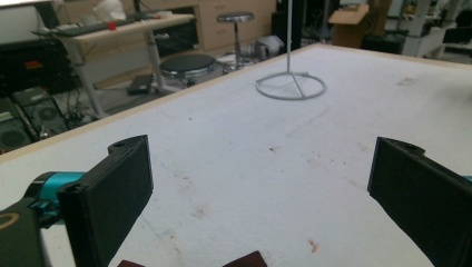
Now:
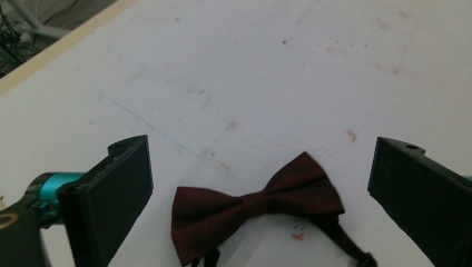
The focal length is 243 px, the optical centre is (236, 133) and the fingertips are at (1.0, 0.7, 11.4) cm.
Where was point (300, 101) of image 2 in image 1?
[269, 202]
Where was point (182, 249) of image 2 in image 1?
out of view
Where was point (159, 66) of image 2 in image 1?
[160, 151]
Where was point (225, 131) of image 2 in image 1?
[192, 217]
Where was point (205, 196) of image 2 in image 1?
out of view
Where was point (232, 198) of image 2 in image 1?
out of view
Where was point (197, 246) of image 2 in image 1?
out of view
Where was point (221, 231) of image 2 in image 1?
out of view
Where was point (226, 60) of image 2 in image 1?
[216, 156]
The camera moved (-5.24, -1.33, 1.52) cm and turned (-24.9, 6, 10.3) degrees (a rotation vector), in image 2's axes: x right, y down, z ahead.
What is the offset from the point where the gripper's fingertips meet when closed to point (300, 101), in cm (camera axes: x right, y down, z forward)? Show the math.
Match in image 1: (269, 202)
Lens distortion: small
With the camera's turn undone = (269, 202) rotated by (24.9, -6, -10.3) degrees = (245, 90)
Disparity in x = 245 - 300 = -55 px
Pixels from centre = 245 - 236 = 9 px
Depth = (focal length * move right - pixels from centre * move ahead) / disparity = (243 * (-5.24) - 9 * 1.52) / (-55) = (-1273.32 - 13.68) / (-55) = -1287 / (-55) = 23.4 cm
Right of the camera = (x - centre x) * depth / focal length = (300 - 236) * 23.4 / 243 = 6.2 cm
Down from the camera = (y - centre y) * depth / focal length = (101 - 133) * 23.4 / 243 = -3.1 cm
From the fingertips = (right, down, depth) - fingertips = (6.2, -3.1, 23.4) - (1.0, 0.7, 11.4) = (5.2, -3.8, 12.0) cm
Would the fingertips close on that exact spot? no
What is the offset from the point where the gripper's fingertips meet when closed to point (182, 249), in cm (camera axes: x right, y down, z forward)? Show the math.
Match in image 1: out of view, so can't triangulate
Depth by eye ~ 15.9 cm
Right of the camera = (x - centre x) * depth / focal length = (182 - 236) * 15.9 / 243 = -3.5 cm
Down from the camera = (y - centre y) * depth / focal length = (249 - 133) * 15.9 / 243 = 7.6 cm
From the fingertips = (right, down, depth) - fingertips = (-3.5, 7.6, 15.9) - (1.0, 0.7, 11.4) = (-4.5, 6.9, 4.5) cm
Would the fingertips close on that exact spot? no
